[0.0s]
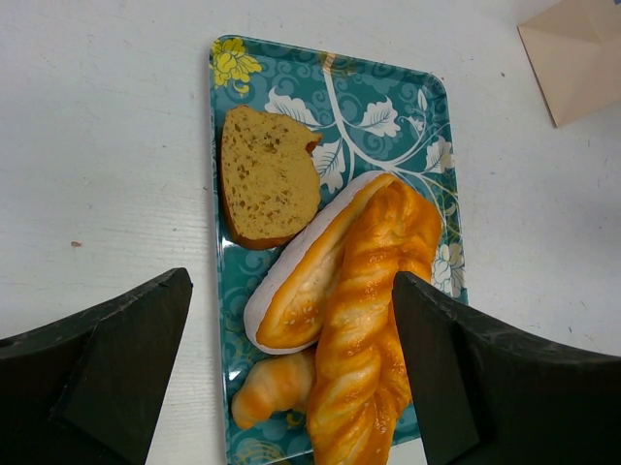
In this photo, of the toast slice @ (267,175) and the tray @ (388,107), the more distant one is the tray.
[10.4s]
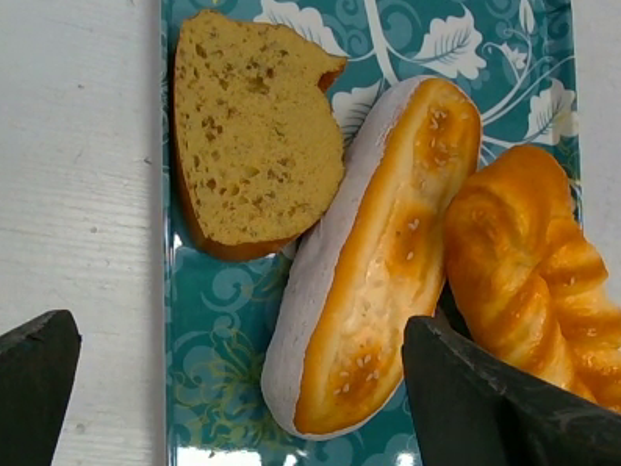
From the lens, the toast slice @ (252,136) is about 29.6 centimetres away.
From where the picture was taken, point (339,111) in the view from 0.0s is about 38.2 centimetres away.
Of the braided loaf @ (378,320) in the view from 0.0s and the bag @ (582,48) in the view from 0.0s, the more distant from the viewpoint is the bag.
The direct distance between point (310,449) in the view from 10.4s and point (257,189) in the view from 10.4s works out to 14.0 centimetres.
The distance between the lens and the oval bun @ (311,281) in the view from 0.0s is 30.1 centimetres.
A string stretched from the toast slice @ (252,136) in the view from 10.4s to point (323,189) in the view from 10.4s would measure 4.4 centimetres.
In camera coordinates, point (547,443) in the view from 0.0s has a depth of 6.0 centimetres.
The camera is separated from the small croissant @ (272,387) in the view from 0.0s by 29.4 centimetres.
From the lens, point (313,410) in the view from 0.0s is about 27.2 centimetres away.
